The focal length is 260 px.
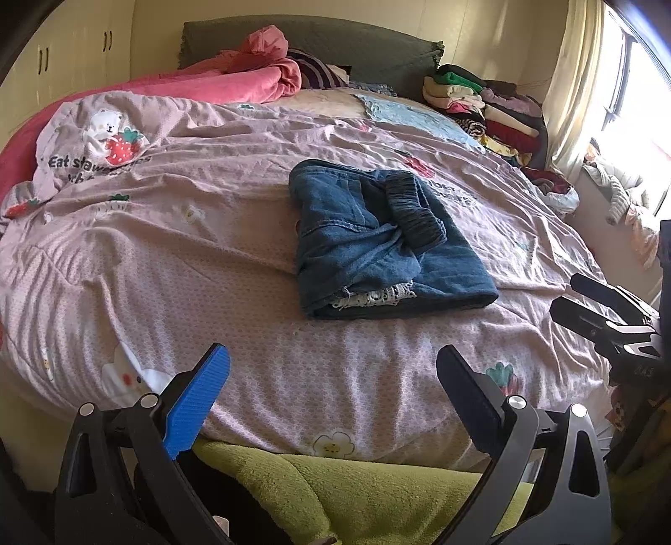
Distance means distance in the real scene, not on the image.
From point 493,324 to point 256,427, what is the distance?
230mm

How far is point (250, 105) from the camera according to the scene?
52.9cm

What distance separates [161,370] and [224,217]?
0.172 meters

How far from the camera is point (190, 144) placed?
1.184ft

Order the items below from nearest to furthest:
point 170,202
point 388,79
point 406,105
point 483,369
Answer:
point 483,369 < point 170,202 < point 406,105 < point 388,79

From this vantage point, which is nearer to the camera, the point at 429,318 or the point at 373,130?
the point at 429,318

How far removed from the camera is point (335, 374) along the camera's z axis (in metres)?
0.177

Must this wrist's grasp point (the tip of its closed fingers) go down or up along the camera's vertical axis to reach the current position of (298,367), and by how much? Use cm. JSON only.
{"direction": "down", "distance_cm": 3.0}

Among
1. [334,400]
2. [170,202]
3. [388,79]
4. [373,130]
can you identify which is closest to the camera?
[334,400]

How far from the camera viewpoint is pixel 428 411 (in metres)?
0.169

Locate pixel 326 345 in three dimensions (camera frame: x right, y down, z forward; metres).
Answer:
(-0.004, 0.051, 0.187)

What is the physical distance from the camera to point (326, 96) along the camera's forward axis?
1.012 metres

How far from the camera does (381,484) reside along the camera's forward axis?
0.118 meters

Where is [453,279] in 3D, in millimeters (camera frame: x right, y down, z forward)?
(110, 3, 217)

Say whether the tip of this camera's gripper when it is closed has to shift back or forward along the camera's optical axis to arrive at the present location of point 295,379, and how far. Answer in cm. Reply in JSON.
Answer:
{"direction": "forward", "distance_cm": 4.0}

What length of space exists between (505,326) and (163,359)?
1.014 ft

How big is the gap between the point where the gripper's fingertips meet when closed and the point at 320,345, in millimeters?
59

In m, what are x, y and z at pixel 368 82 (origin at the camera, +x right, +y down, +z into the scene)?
(0.279, -1.515, 1.588)

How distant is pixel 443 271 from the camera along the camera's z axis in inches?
8.92

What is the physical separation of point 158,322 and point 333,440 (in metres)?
0.161

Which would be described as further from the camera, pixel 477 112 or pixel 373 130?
pixel 477 112

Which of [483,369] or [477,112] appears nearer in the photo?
[483,369]

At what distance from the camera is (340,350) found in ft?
0.611

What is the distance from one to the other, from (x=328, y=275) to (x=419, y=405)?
12.1cm

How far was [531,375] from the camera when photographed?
0.188 meters

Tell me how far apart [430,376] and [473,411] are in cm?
12.1

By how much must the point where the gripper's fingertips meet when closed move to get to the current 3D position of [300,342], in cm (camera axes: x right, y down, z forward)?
(-2.3, 1.4, 5.4)
